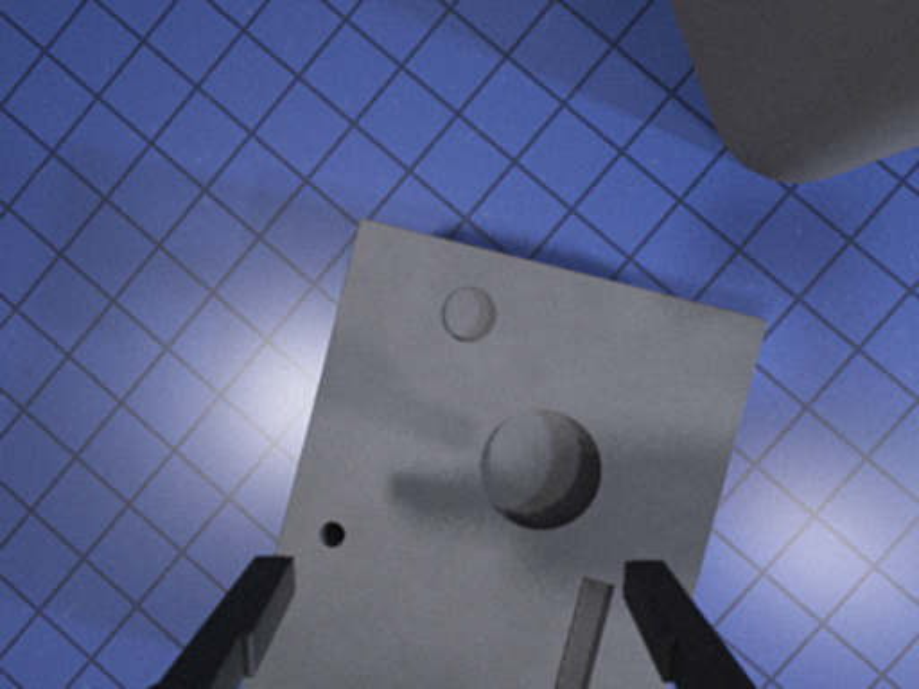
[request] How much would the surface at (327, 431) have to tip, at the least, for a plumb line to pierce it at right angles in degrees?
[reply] 0°.
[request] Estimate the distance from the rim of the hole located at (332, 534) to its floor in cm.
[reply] 2 cm.
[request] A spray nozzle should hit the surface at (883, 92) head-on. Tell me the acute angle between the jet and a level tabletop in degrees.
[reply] 0°.
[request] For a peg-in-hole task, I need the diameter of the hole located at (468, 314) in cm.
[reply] 2 cm.
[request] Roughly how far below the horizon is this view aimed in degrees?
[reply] 87°.
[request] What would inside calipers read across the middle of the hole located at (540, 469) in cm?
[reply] 4 cm.
